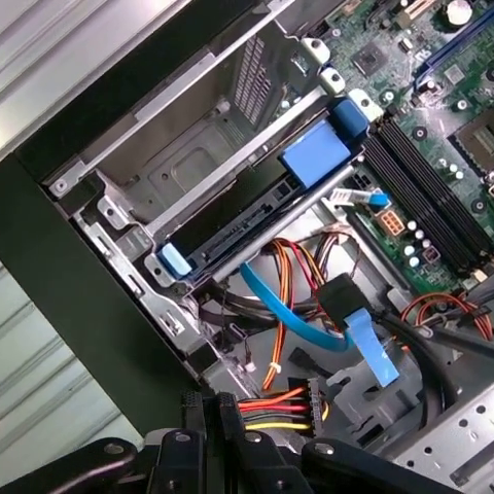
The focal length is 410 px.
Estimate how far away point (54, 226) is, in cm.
17.9
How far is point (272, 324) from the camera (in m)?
0.27
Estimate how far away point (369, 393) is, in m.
0.30
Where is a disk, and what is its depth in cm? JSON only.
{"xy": [240, 233], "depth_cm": 19.7}
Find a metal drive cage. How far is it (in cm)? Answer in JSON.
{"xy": [197, 154], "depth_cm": 34.6}
